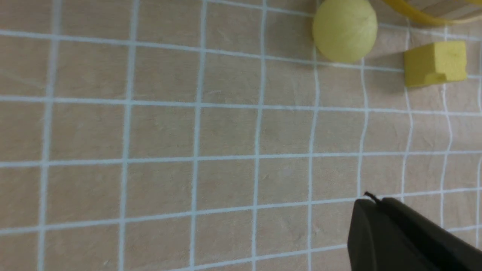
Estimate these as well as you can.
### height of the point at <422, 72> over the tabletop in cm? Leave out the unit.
2.0

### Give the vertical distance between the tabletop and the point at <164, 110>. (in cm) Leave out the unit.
0.0

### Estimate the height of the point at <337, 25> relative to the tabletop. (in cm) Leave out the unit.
2.7

